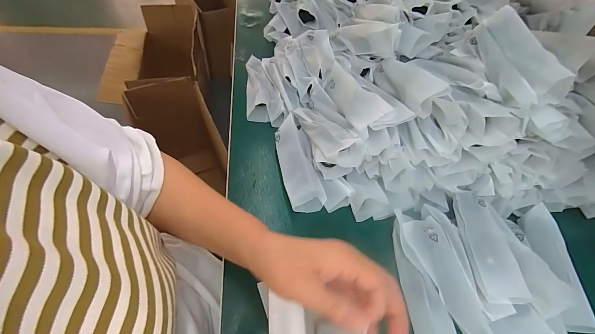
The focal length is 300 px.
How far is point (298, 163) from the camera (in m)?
0.437
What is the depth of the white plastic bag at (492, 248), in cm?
37.6
